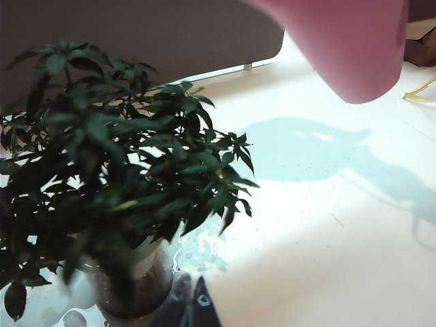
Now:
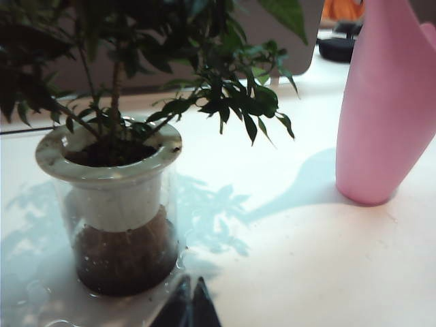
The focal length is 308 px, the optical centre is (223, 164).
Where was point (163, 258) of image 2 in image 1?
[162, 287]
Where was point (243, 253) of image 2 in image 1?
[223, 269]
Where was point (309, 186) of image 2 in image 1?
[275, 195]
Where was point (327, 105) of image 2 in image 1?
[296, 94]
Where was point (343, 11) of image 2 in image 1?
out of view
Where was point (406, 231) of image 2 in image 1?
[348, 234]
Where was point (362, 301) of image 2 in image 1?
[308, 301]
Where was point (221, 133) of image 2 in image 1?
hidden
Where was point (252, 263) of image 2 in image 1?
[230, 278]
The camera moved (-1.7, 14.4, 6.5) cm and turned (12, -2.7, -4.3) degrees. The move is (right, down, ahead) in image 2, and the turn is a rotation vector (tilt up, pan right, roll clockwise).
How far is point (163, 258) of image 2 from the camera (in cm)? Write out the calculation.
Same point in image 1: (162, 287)
Lens distortion: small
Without the rotation = (162, 287) rotated by (-12, 2.7, 4.3) degrees = (158, 363)
Disparity in y = 363 - 258 = 105 px
Pixels from centre = 363 - 164 = 199 px
Depth = (focal length * move down - pixels from centre * move ahead) / disparity = (308 * 14.4 - 199 * 6.5) / 105 = (4435.2 - 1293.5) / 105 = 3141.7 / 105 = 29.9 cm
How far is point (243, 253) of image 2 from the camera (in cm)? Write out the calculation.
Same point in image 1: (223, 269)
Lens distortion: small
Without the rotation = (223, 269) rotated by (-12, 2.7, 4.3) degrees = (227, 348)
Disparity in y = 348 - 253 = 95 px
Pixels from centre = 348 - 164 = 184 px
Depth = (focal length * move down - pixels from centre * move ahead) / disparity = (308 * 14.4 - 184 * 6.5) / 95 = (4435.2 - 1196) / 95 = 3239.2 / 95 = 34.1 cm
